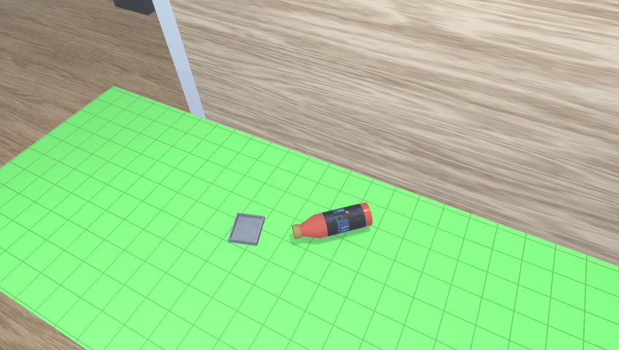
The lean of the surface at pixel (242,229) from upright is 90 deg.
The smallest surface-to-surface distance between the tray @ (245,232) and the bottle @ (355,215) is 0.069 m.
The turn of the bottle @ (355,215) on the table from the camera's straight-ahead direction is 76 deg.
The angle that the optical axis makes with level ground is 50 deg.
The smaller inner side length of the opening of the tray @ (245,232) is 0.056 m.
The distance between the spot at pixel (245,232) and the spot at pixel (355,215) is 0.240 m.
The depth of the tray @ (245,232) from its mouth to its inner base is 0.009 m.
